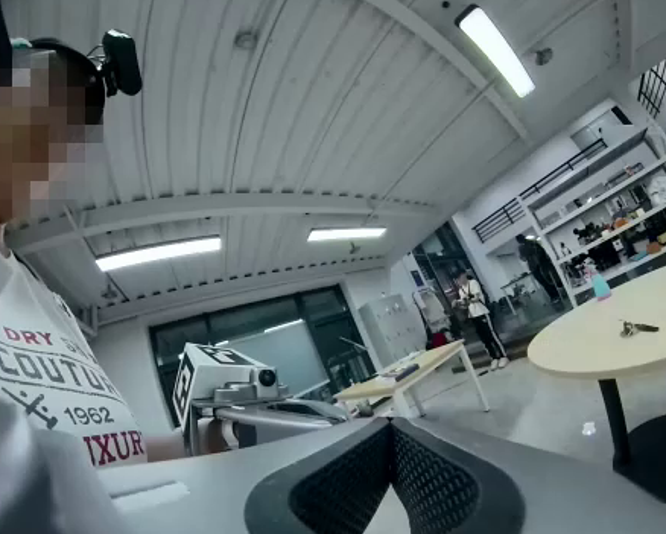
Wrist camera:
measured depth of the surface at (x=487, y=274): 3.18 m.
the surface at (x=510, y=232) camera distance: 3.01 m.
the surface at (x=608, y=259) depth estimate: 1.49 m.
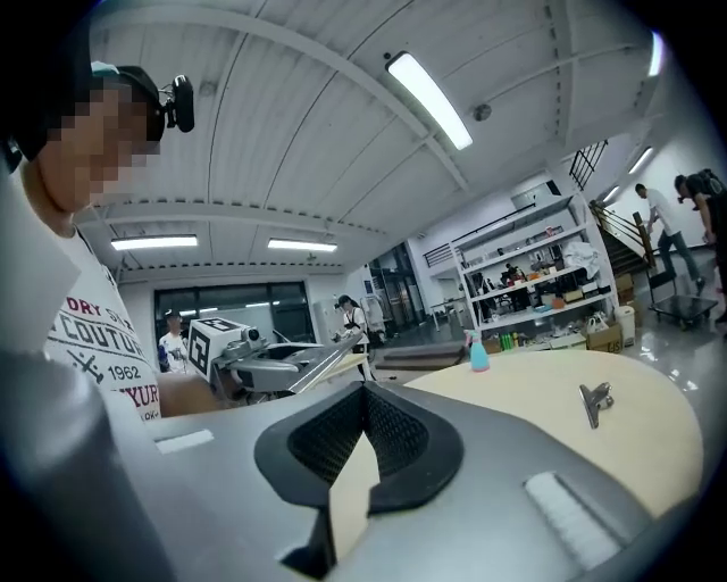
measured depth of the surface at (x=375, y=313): 3.30 m.
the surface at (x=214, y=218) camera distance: 1.06 m.
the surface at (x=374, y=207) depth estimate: 1.69 m.
